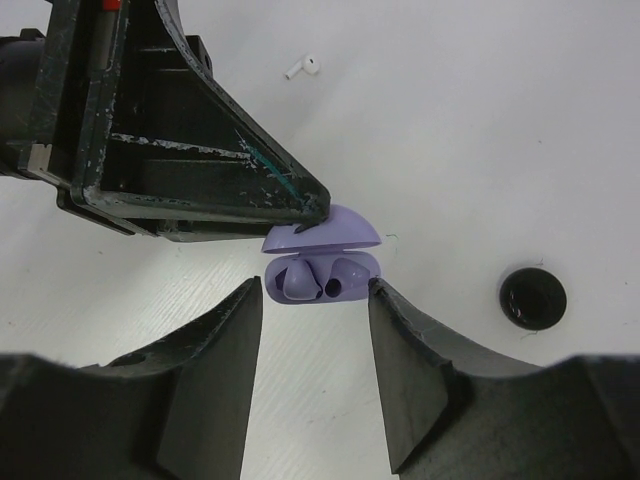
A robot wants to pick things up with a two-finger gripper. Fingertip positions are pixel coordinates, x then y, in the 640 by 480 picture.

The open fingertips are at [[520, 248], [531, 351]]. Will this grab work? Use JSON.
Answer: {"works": true}

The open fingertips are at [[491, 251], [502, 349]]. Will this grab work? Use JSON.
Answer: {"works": false, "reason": "slips"}

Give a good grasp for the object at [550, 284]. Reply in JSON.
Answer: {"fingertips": [[522, 255], [531, 343]]}

